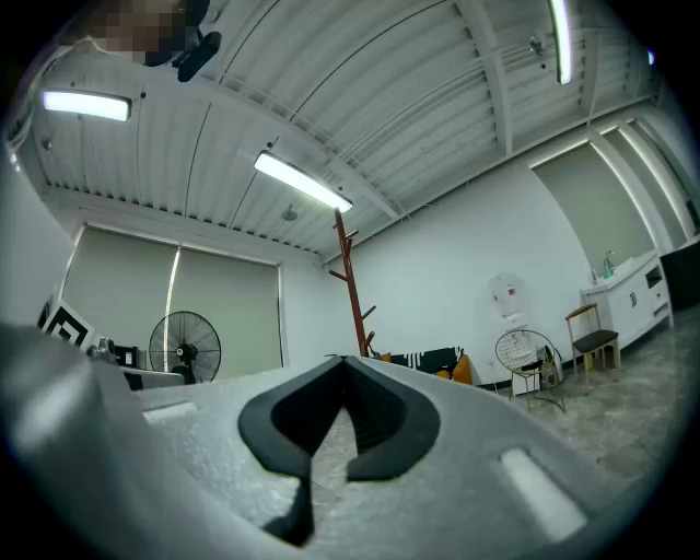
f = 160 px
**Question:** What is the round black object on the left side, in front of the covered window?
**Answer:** A fan

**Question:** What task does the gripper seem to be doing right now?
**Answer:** Unclear; no object is visibly being held

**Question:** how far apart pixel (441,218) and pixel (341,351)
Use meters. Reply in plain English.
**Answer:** They're about 2.81 meters apart.

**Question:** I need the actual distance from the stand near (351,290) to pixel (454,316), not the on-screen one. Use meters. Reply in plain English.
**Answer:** They're about 1.83 meters apart.

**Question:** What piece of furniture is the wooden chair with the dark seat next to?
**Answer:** The wooden chair is next to a white cabinet with a countertop.

